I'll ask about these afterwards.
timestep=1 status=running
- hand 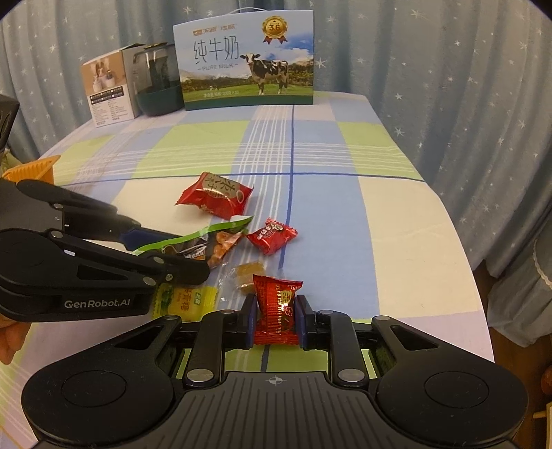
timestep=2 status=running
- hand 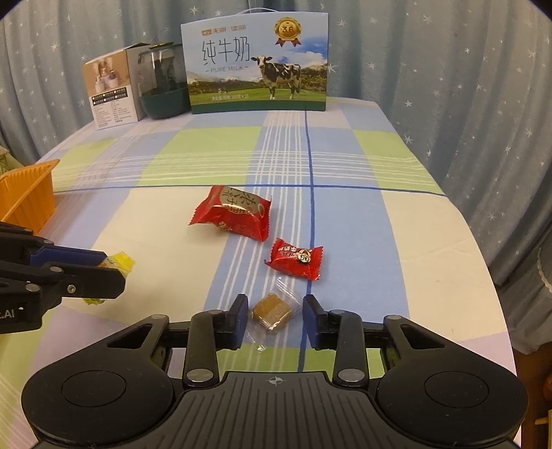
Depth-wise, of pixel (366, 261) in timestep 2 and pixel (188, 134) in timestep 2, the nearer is pixel (366, 261) in timestep 2.
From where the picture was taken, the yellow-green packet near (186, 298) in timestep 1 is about 17.3 centimeters away.
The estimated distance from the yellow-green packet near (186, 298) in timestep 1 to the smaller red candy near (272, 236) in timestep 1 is 8.2 centimeters.
